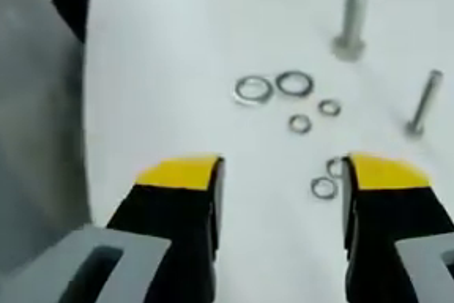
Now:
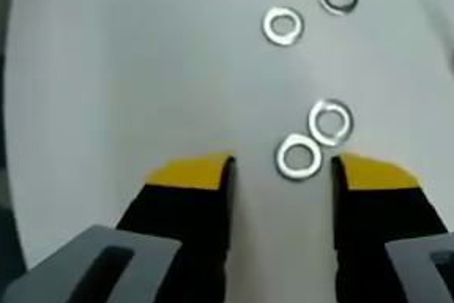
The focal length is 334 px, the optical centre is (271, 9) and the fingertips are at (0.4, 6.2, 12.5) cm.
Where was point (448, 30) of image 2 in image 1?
[399, 116]
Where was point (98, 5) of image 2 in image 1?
[168, 121]
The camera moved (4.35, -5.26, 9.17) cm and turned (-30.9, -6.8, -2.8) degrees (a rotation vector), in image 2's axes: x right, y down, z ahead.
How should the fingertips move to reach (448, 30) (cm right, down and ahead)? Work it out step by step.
In image 1: (399, 116)
Lens distortion: too large to triangulate
Depth ~ 14.6 cm
Right of the camera ~ 8.6 cm
Down from the camera ~ 1.0 cm
From the fingertips = (right, down, depth) - fingertips = (8.6, 1.0, 14.6) - (0.4, 6.2, 12.5) = (8.2, -5.2, 2.1) cm
Between the fingers? no
